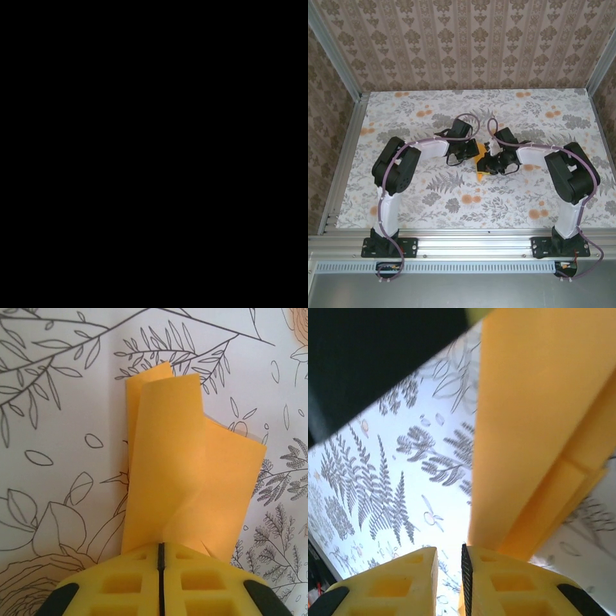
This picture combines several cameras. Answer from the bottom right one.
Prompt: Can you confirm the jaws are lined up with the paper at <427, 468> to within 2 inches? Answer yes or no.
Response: yes

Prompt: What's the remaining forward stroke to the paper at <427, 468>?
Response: about 1.8 inches

